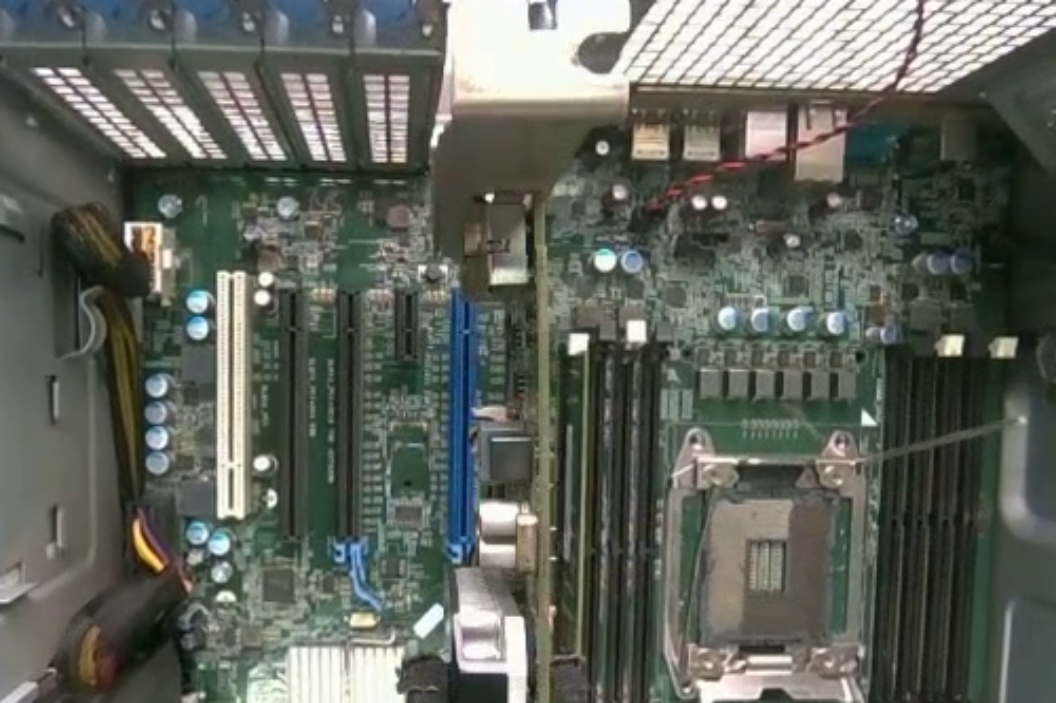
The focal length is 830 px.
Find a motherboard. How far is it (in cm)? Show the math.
Location: (343, 404)
Edge pixels: (146, 412), (990, 480)
Span in pixels = √((990 − 146)² + (480 − 412)²) = 847 px
True span ≈ 31.8 cm
Distance from the camera = focal length × true span / span in pixels = 830 × 31.8 / 847 = 31.2 cm
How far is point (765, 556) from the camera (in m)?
0.314
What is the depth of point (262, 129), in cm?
25.1
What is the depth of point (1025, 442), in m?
0.311
